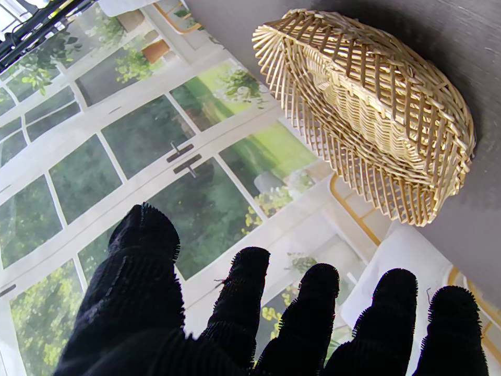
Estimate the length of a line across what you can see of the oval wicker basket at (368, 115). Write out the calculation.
Physical size ~ 24.4 cm
Opposite edges: (277, 20), (460, 188)
Size in the image = sqrt((460 - 277)**2 + (188 - 20)**2) = 248 px
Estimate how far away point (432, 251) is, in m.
0.514
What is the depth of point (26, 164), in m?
0.795
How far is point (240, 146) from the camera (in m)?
0.694
